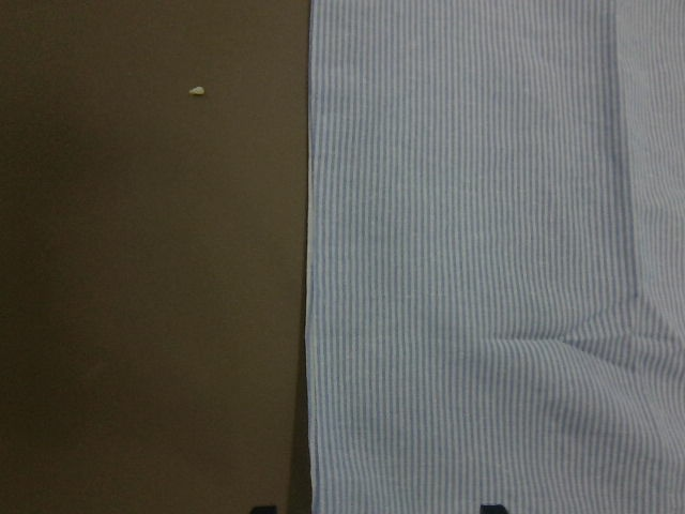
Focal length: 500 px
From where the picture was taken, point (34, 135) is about 0.181 meters away.
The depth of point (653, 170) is 0.211 meters.
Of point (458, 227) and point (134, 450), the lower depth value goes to point (134, 450).
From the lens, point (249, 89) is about 0.195 meters away.
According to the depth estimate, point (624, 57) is 0.216 meters from the camera.
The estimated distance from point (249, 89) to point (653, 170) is 0.172 meters.
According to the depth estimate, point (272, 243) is 0.187 meters from the camera.
